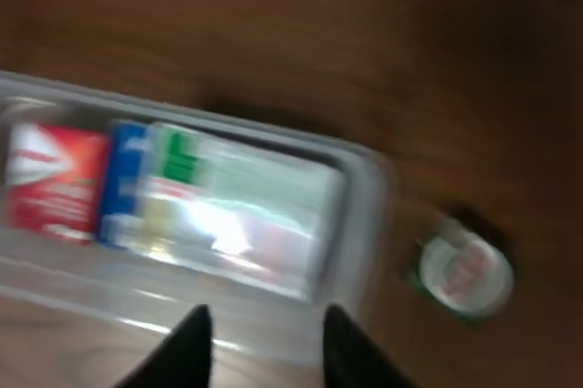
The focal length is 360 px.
For the container at (97, 281) to end up horizontally centred in the image, which way sideways does it need to move? Right
In the image, to move the container at (97, 281) to the red box at (58, 154), is the direction down or up? Up
In this image, should the gripper shift left or right to widen the gap between itself and the red box at (58, 154)? Right
After a forward step of 14 in, would the gripper's fingertips sit beyond the container at (97, 281)? Yes or no? Yes
